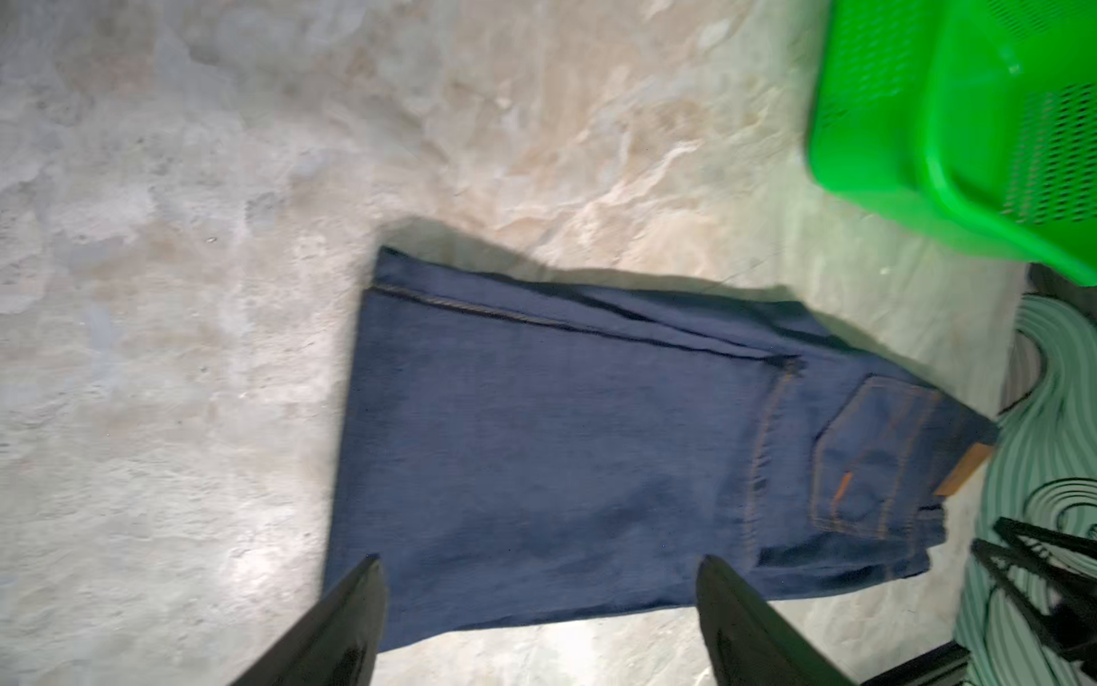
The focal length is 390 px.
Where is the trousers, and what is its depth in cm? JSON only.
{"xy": [584, 437], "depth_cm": 26.1}
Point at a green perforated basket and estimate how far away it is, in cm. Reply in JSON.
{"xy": [908, 155], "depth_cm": 24.7}
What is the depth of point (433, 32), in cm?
20.7
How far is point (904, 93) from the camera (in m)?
0.246
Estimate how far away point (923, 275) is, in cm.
41.6
